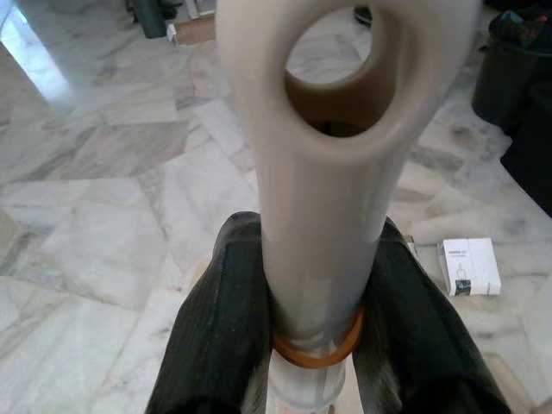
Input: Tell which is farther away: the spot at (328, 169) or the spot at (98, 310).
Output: The spot at (98, 310).
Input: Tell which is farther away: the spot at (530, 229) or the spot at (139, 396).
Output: The spot at (530, 229).
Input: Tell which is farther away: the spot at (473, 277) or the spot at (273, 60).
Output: The spot at (473, 277).
